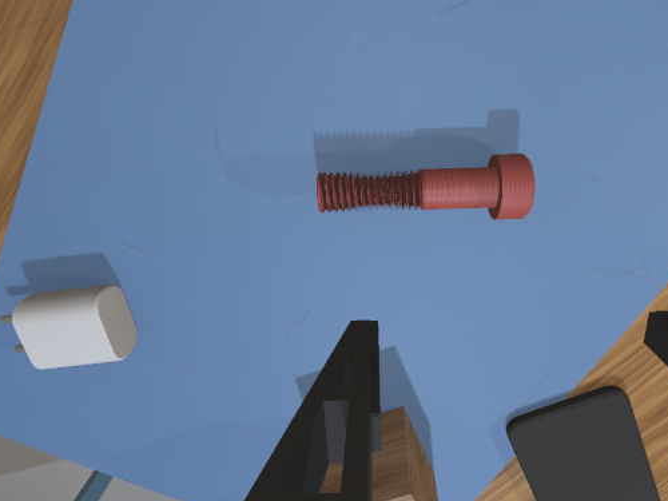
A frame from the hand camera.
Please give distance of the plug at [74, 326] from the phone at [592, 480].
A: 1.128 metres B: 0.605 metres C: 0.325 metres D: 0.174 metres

C

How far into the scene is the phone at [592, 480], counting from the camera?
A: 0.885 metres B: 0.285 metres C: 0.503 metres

B

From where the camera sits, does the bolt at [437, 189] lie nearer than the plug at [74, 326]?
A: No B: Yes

B

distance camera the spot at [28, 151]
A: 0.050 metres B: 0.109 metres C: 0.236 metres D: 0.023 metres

C

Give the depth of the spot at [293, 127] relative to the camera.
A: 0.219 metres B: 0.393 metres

A

